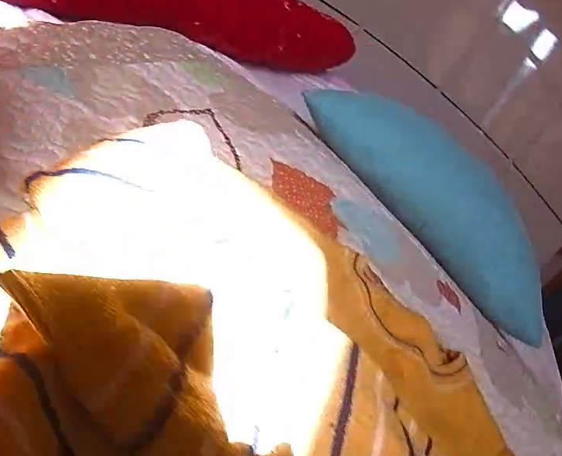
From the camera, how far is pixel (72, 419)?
0.141 metres
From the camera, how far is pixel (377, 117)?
0.612 metres
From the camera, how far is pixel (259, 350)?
0.214 metres
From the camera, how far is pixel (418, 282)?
0.501 metres
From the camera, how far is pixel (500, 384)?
0.461 metres
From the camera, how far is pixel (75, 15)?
0.529 metres
